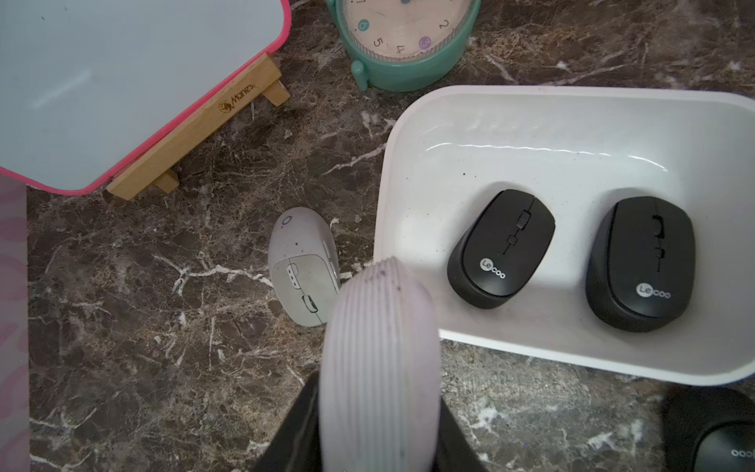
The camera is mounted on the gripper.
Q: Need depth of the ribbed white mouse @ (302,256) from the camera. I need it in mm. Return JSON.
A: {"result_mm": 229}
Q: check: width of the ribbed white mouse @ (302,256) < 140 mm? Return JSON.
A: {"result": true}
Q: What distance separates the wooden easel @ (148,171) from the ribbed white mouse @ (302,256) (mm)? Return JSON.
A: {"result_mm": 165}
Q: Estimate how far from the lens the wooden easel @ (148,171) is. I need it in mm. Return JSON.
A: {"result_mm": 244}
